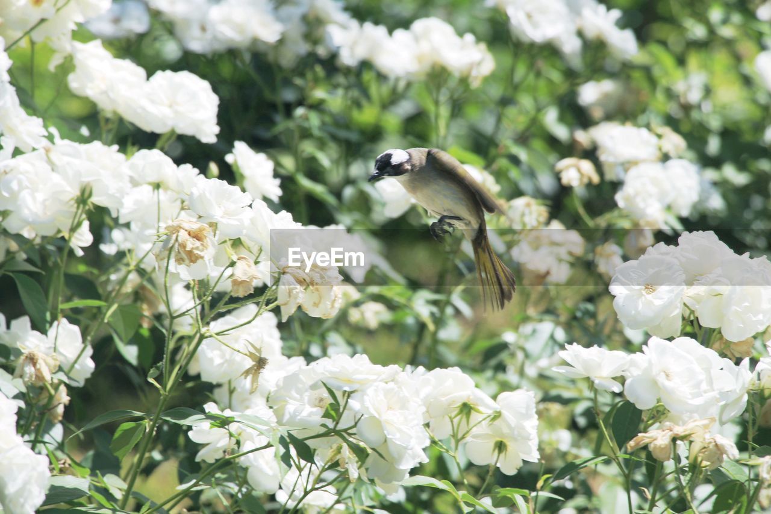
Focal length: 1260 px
From this photo, how wide is the bird at (452,208), in inches?
2.4
What is the depth value of the bird at (452,208), in inches?
46.6
